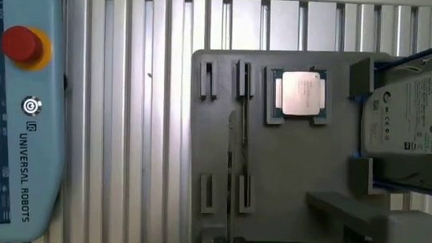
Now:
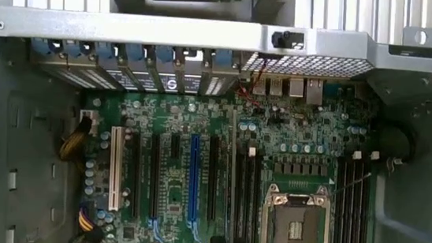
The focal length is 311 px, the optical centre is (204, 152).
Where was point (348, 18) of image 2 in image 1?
out of view
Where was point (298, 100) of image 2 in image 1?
out of view
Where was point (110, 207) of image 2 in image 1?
out of view
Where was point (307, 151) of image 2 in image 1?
out of view
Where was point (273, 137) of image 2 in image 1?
out of view
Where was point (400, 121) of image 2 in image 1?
out of view
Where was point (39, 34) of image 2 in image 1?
out of view
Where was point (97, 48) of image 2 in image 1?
out of view
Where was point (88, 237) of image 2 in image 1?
out of view
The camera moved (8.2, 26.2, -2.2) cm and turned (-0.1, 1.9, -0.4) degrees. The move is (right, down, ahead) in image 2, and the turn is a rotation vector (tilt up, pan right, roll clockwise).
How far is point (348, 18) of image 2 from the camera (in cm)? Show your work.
In image 1: out of view, so can't triangulate
Depth ≈ 36.6 cm
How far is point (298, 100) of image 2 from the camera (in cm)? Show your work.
In image 1: out of view, so can't triangulate
Depth ≈ 33.9 cm
